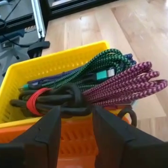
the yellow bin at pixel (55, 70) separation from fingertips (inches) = 5.1
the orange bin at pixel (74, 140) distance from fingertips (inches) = 2.0
